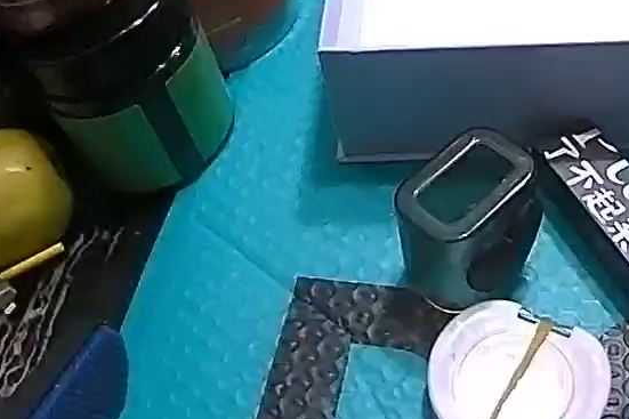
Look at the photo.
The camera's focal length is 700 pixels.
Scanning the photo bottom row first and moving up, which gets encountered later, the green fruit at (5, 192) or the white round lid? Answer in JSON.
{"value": "the green fruit"}
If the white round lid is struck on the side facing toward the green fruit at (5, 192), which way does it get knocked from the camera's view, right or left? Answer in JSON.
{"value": "right"}
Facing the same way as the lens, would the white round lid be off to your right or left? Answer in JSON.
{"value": "right"}
